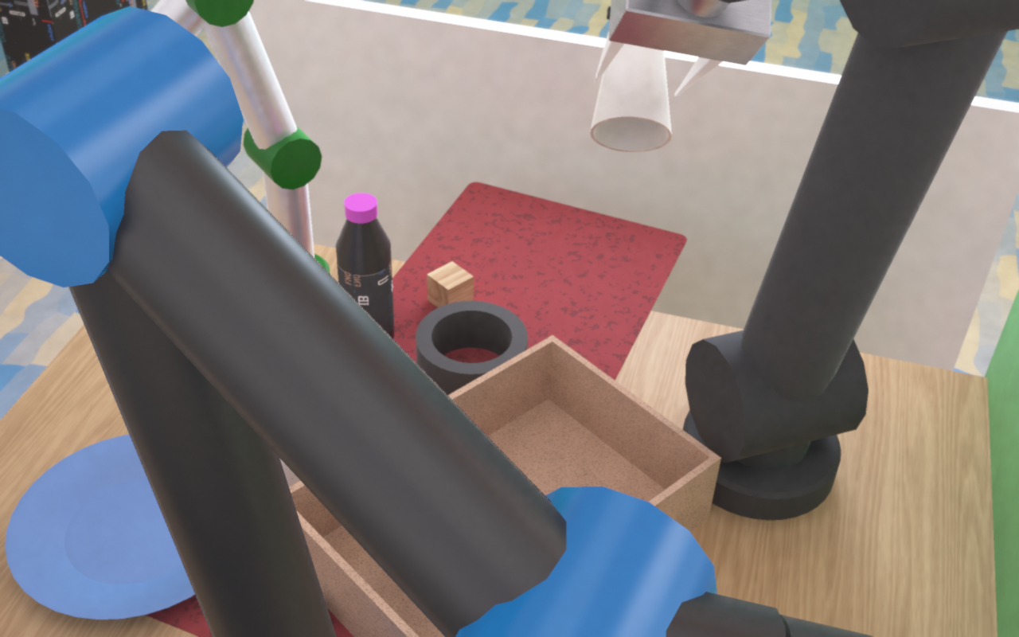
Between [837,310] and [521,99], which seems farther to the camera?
[521,99]

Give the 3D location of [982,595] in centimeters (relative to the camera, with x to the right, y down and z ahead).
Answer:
(38.4, 22.5, 96.7)

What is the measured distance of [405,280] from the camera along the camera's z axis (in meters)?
1.260

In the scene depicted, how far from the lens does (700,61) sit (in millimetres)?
1095

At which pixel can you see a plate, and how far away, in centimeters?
(95, 538), 97.9 centimeters

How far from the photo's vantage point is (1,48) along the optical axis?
3171mm

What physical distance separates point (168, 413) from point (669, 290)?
1046 millimetres

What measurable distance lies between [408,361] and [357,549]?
55.6 cm

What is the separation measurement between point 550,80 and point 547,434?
1.576ft

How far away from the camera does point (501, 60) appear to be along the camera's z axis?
138.1 cm

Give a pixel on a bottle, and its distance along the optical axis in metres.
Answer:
[366,259], 1.100 metres

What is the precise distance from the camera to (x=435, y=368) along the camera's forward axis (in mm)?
1091

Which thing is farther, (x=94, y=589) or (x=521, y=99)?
(x=521, y=99)

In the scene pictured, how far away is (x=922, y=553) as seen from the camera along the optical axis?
998mm

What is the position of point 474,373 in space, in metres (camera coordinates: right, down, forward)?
(-0.032, 0.050, 1.081)

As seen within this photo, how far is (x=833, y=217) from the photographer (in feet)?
2.659

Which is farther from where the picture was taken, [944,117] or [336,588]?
[336,588]

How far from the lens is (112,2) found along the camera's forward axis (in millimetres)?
2838

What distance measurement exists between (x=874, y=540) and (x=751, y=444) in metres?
0.149
